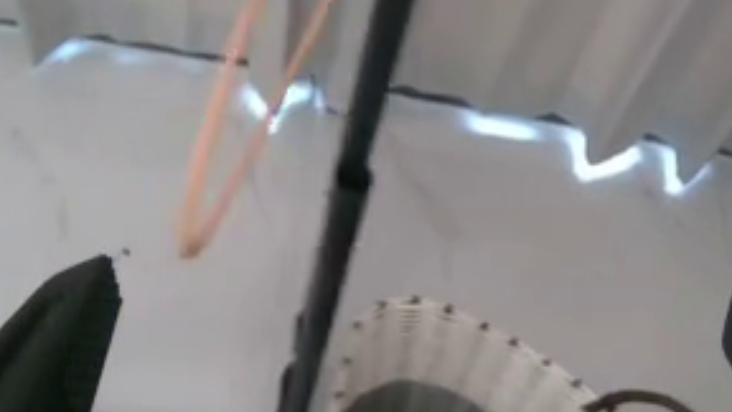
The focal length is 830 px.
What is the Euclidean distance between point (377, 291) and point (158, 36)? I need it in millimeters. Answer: Roughly 627 millimeters in a straight line.
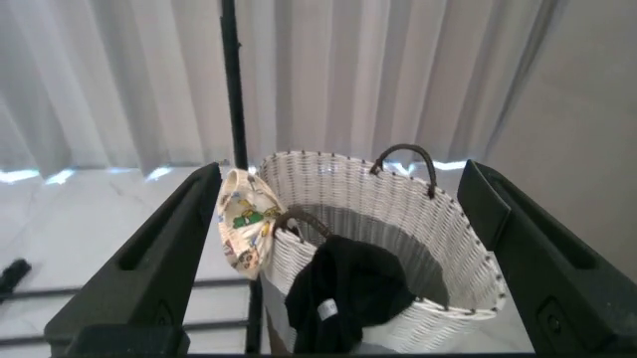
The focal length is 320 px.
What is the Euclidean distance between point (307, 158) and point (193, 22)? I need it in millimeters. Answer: Roughly 824 millimeters in a straight line.
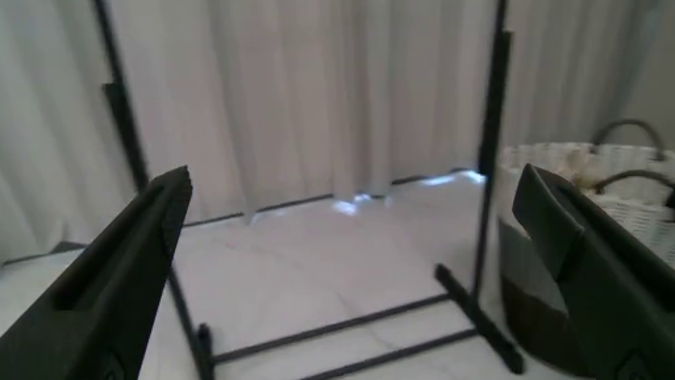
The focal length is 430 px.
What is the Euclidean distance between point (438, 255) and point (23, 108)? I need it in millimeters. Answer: Roughly 1431 millimeters in a straight line.
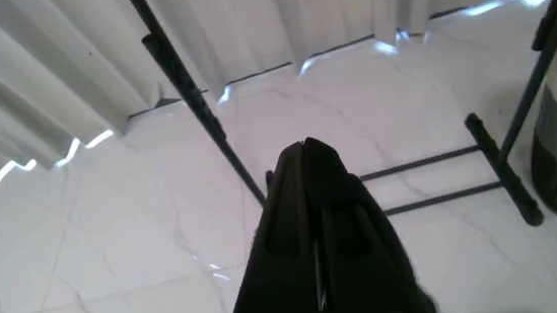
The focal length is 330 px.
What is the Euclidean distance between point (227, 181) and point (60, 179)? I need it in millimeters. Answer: Roughly 897 millimeters in a straight line.
